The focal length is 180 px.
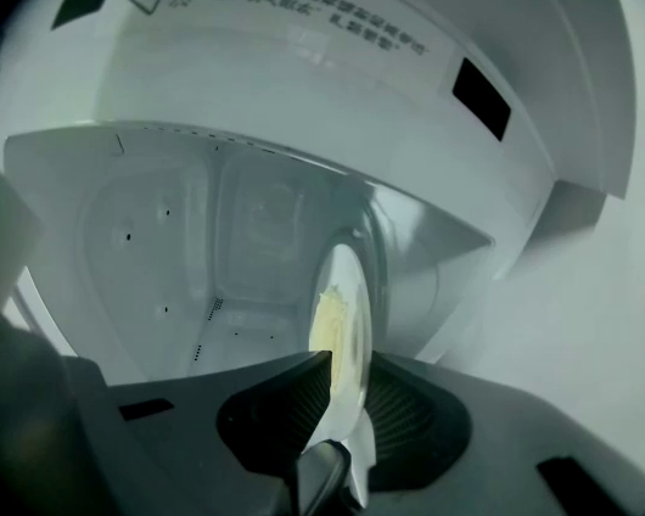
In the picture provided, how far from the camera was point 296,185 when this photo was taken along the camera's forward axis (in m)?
0.254

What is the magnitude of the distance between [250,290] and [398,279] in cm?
31.5

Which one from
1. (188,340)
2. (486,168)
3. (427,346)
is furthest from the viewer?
(188,340)

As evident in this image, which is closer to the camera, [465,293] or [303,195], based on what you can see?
[465,293]

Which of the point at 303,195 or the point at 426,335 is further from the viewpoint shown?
the point at 303,195

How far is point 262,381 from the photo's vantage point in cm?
6.4

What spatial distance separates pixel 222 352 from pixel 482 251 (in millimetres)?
351

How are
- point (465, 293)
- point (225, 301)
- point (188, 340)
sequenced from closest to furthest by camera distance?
point (465, 293), point (188, 340), point (225, 301)

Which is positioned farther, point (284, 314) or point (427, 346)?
point (284, 314)

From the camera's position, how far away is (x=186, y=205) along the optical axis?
213 millimetres

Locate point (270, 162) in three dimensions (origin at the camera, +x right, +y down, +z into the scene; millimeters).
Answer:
(-72, -128, 233)

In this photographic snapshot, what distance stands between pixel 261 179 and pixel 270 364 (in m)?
0.238

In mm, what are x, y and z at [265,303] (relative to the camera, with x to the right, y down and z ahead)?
(-116, 92, 366)

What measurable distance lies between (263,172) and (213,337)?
27.4 centimetres

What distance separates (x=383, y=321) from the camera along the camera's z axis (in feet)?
0.376

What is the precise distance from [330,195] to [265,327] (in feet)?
0.876

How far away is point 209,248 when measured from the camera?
0.289 m

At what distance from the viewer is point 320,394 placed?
0.307 feet

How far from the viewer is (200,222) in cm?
25.0

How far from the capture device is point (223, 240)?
291 millimetres

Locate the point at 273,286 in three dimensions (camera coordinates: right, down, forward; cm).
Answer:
(-9.4, 5.4, 34.6)

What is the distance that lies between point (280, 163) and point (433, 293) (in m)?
0.240

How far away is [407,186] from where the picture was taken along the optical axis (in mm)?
38
